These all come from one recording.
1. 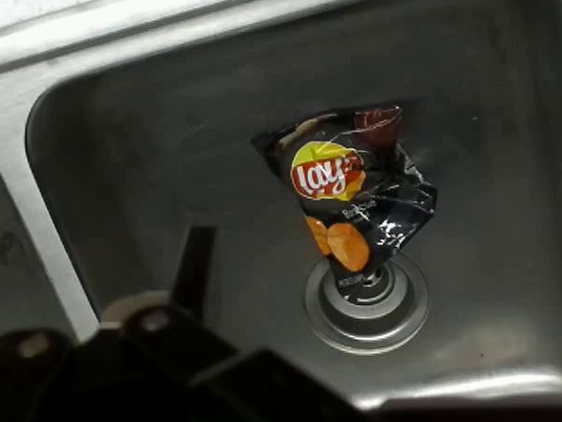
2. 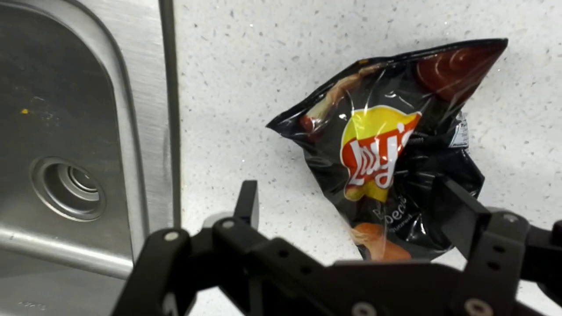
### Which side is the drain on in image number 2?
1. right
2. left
2.

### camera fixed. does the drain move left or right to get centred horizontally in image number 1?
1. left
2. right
1.

